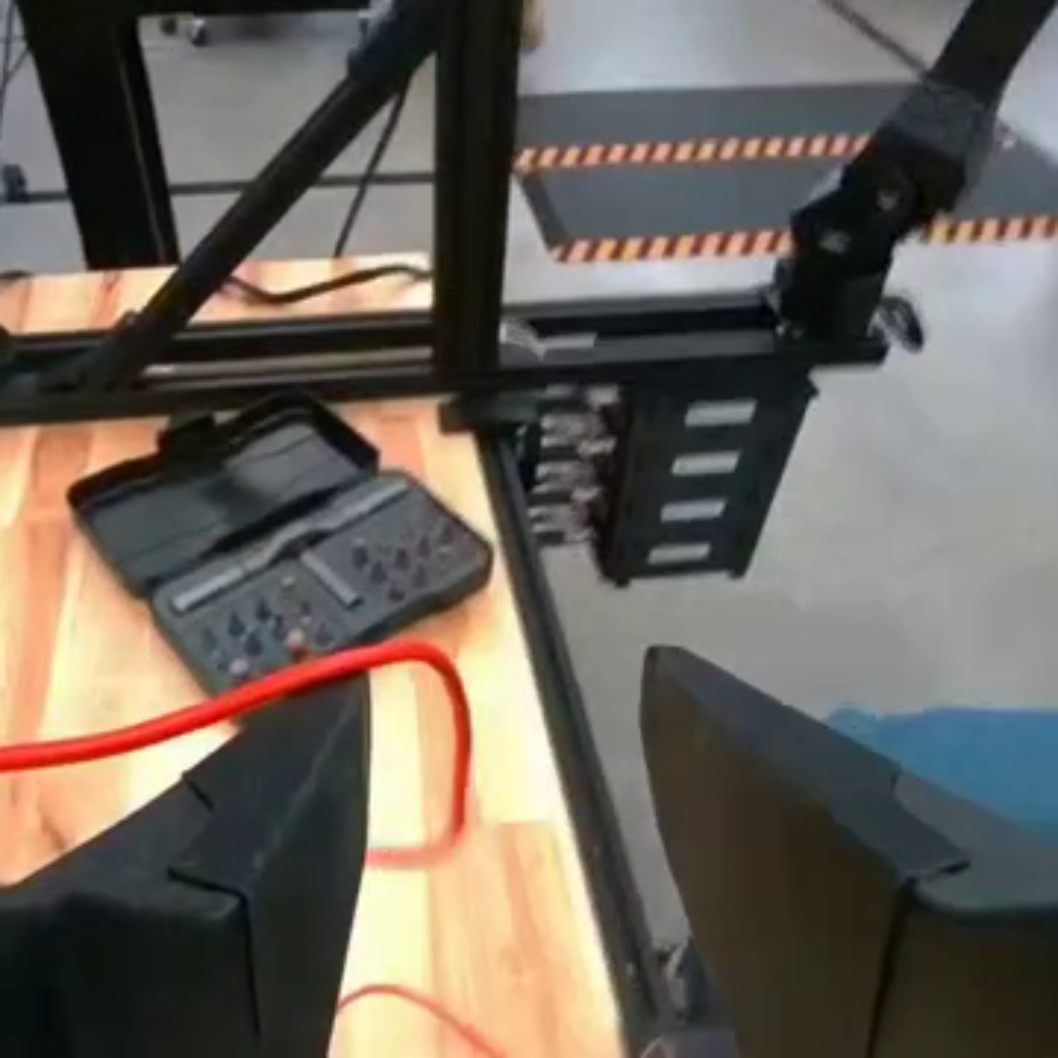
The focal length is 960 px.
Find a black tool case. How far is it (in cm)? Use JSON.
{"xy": [283, 548], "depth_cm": 48.5}
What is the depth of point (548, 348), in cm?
62.6
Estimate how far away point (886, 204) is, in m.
0.551
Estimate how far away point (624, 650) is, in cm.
138.3
